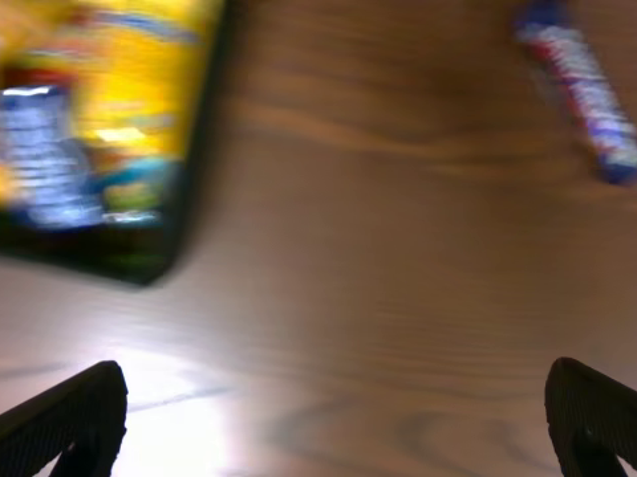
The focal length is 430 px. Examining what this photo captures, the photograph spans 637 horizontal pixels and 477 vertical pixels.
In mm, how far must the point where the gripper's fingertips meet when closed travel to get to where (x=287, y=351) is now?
223

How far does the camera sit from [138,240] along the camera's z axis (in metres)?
0.273

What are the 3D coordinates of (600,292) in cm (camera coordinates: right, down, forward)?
(22.3, 4.3, 33.3)

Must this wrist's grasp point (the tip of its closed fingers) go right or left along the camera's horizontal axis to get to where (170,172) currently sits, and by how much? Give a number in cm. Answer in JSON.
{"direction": "left", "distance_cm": 8.9}

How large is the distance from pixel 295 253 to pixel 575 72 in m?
0.240

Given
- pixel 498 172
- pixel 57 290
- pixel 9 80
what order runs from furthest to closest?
pixel 498 172 > pixel 57 290 > pixel 9 80

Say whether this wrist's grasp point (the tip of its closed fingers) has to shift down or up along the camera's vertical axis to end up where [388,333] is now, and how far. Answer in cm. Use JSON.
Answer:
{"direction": "down", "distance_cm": 3.6}

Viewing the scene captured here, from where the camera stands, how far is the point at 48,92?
0.233 m

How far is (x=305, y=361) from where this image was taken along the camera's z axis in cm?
31.4

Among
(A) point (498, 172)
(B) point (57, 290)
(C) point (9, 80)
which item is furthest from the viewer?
(A) point (498, 172)

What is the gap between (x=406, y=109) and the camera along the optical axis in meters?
0.305

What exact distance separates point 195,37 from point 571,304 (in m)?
0.328

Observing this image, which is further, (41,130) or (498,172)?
(498,172)

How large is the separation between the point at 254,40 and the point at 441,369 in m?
0.273

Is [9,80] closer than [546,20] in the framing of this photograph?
Yes

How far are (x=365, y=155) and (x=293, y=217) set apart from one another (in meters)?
0.067

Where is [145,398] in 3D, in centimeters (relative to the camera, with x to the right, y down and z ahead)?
(-12.1, 11.2, 30.4)

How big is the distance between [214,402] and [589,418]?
277mm

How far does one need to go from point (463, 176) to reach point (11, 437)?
0.986 ft

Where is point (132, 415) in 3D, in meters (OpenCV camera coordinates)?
(-0.131, 0.124, 0.304)

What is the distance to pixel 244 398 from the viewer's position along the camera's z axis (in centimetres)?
31.2

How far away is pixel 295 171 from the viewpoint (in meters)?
0.301

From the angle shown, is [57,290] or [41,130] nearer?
[41,130]

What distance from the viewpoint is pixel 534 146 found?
31.7 cm

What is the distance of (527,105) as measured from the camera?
12.34 inches

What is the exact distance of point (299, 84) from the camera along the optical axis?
296mm

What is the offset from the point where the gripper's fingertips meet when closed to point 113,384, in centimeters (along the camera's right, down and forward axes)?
(-4.6, -0.3, -0.2)
